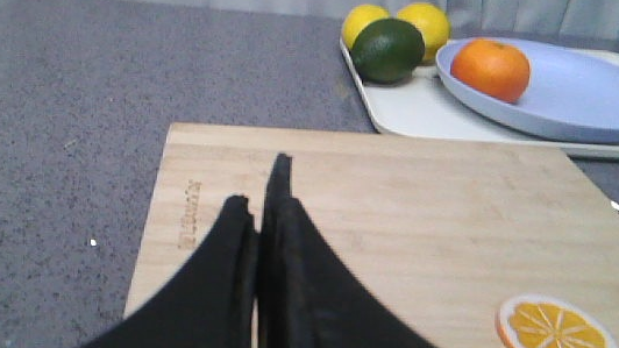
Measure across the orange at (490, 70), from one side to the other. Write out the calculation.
True span: about 5.4 cm
Opposite edges: (482, 91), (502, 43)
Span in pixels = sqrt((502 - 482)^2 + (91 - 43)^2) = 52 px
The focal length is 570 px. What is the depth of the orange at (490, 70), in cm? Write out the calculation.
Depth = focal length * true span / span in pixels = 570 * 5.4 / 52 = 59.2 cm
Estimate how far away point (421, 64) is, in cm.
68.2
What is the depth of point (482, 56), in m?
0.561
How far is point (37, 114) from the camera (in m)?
0.495
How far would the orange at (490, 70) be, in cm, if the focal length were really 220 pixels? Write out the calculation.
Depth = focal length * true span / span in pixels = 220 * 5.4 / 52 = 22.8 cm
